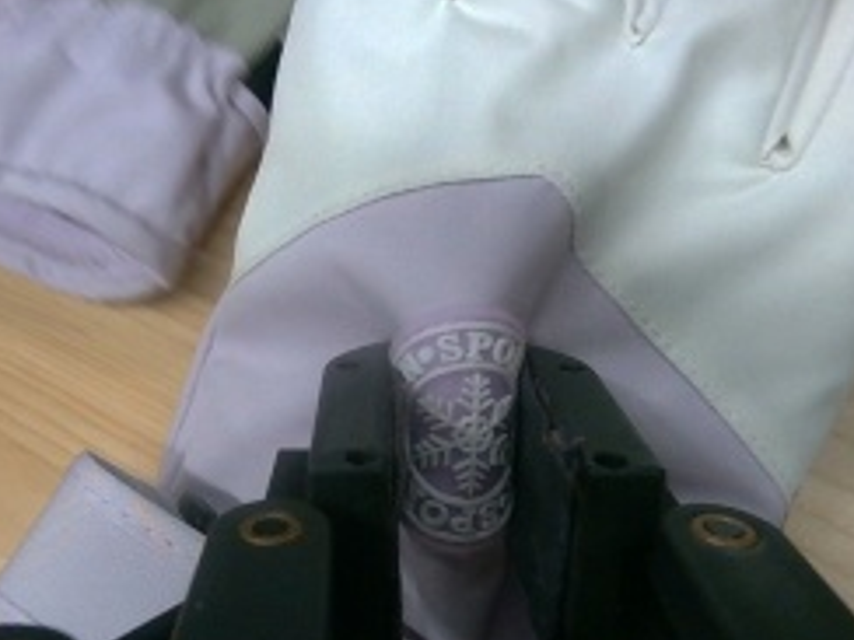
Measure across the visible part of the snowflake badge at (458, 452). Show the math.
True span ~ 2.7 cm
Endpoints: (458, 323), (458, 540)
Span in pixels = 540 - 323 = 217 px
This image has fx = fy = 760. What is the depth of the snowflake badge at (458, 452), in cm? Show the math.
Depth = focal length * true span / span in pixels = 760 * 2.7 / 217 = 9.5 cm
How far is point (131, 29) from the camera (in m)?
0.189
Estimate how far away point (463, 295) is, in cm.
9.5
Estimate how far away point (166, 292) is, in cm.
19.5
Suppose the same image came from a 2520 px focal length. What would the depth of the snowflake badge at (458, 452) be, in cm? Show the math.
Depth = focal length * true span / span in pixels = 2520 * 2.7 / 217 = 31.4 cm
